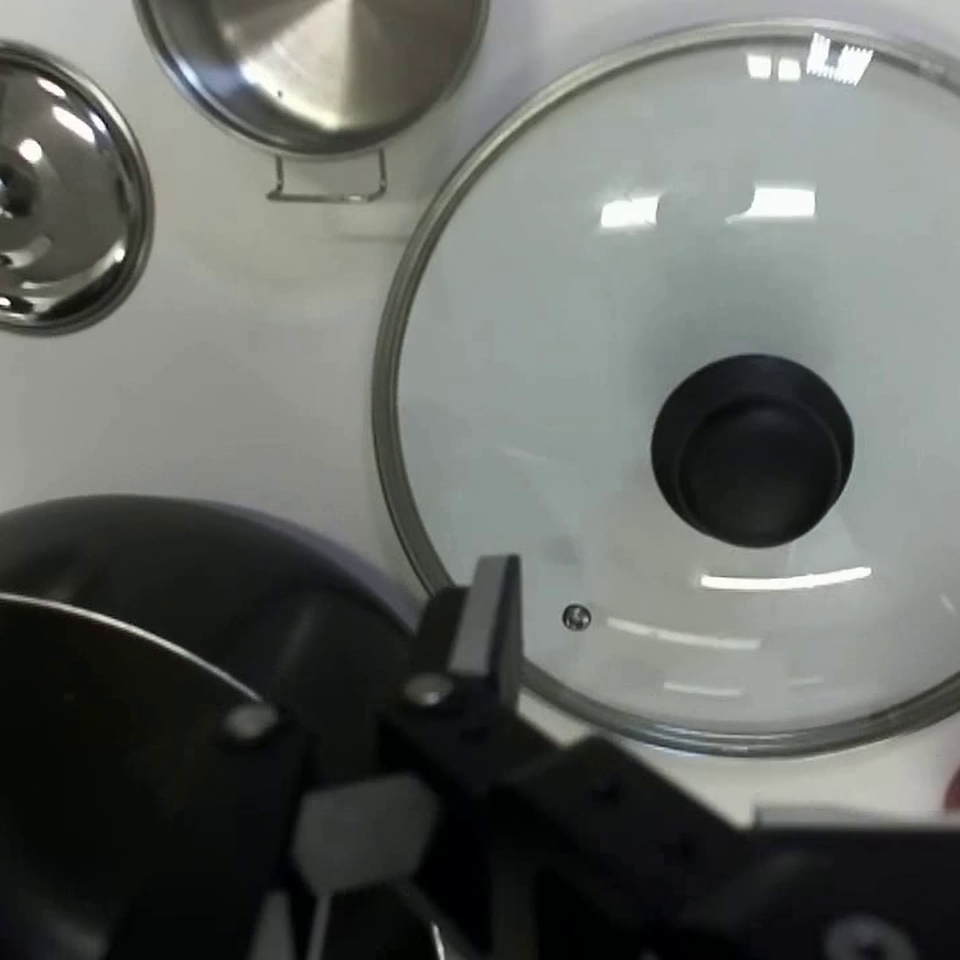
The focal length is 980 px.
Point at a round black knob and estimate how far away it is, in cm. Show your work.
Pixel: (751, 428)
Endpoints: (692, 524), (813, 373)
Size in the image = √((813 − 692)² + (524 − 373)²) = 193 px
Real size ≈ 5.8 cm
Depth = focal length × real size / size in the image = 980 × 5.8 / 193 = 29.5 cm
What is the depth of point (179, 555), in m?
0.30
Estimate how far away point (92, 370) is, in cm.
35.4
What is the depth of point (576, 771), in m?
0.09
